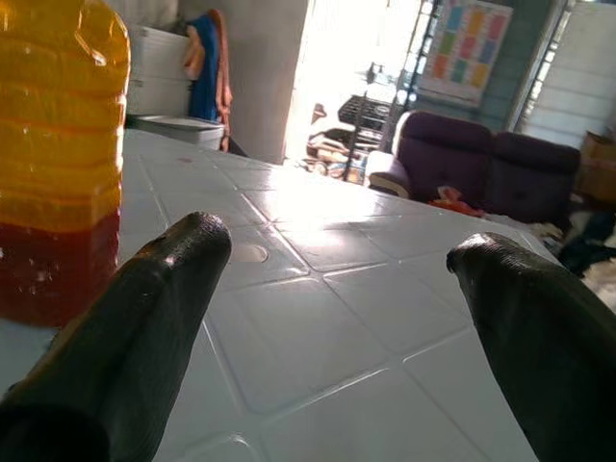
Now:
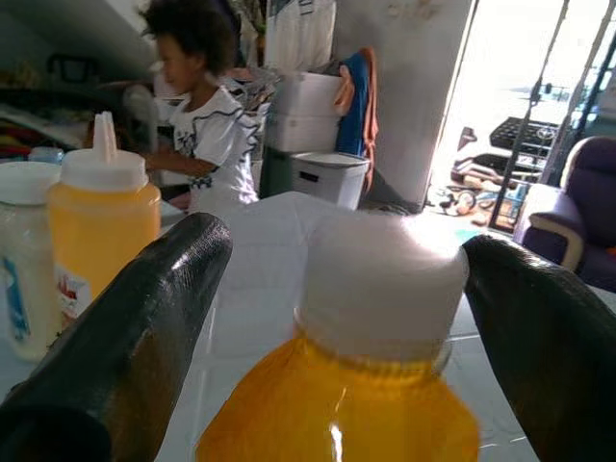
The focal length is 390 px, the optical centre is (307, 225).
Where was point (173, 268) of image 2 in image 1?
on the gripper
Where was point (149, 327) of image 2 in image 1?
on the gripper
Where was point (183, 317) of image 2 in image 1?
on the gripper
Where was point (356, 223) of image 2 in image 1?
moved
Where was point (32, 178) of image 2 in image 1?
out of view
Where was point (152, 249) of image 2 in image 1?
on the gripper
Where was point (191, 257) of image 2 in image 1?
on the gripper
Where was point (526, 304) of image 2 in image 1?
on the gripper
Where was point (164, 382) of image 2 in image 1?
on the gripper
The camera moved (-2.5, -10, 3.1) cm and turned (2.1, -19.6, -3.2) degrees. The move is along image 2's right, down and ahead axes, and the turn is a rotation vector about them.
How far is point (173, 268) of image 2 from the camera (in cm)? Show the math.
Same point in image 1: it moves with the camera, so can't triangulate
Estimated depth ≈ 7.2 cm
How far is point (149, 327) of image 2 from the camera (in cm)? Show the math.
Same point in image 1: it moves with the camera, so can't triangulate
Estimated depth ≈ 6.0 cm
